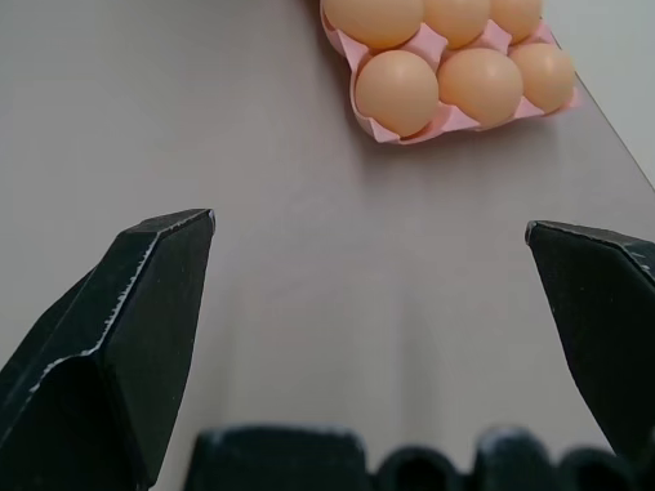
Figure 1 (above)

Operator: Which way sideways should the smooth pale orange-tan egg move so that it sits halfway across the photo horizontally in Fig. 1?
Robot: left
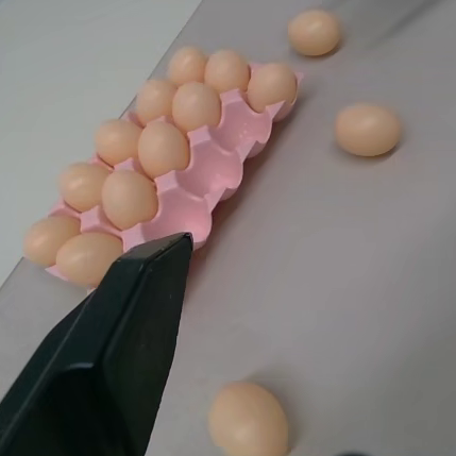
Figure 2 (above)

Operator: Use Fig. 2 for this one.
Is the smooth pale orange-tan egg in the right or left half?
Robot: left
